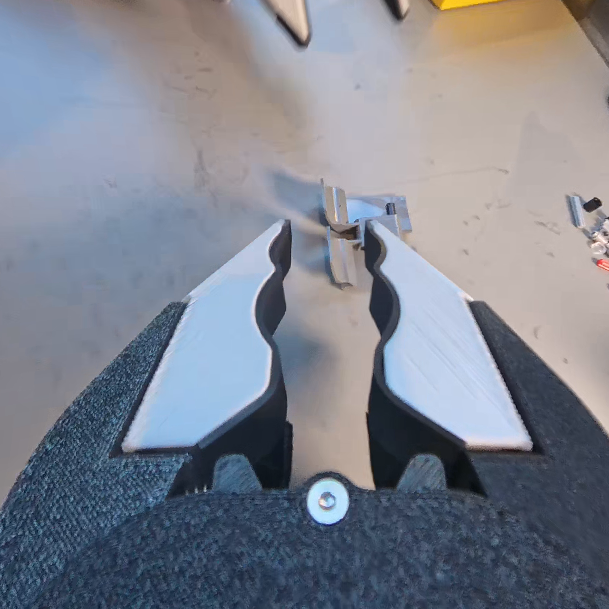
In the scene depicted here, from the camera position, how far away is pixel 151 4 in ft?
0.704

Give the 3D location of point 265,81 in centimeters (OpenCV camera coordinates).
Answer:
(-2.4, -13.8, 21.3)

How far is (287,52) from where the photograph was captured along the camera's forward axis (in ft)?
0.734

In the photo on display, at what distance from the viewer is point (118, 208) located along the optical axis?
0.172 metres

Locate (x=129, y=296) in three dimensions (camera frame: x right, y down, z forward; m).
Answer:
(-0.072, -0.006, 0.161)

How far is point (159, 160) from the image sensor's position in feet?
0.601

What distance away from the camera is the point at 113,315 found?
0.519 ft

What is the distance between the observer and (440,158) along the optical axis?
0.220 meters

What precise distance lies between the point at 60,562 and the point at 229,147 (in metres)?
0.182

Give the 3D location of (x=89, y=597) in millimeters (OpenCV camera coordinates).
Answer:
(-24, 33, 50)

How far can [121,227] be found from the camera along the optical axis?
0.170 meters

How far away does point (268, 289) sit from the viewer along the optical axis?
100mm

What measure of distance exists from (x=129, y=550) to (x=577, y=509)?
62mm

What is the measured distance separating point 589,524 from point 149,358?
0.081 metres

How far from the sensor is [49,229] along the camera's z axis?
0.537 ft

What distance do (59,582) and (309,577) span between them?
0.030 meters

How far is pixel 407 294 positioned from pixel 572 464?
0.048m

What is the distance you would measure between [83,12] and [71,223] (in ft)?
0.457
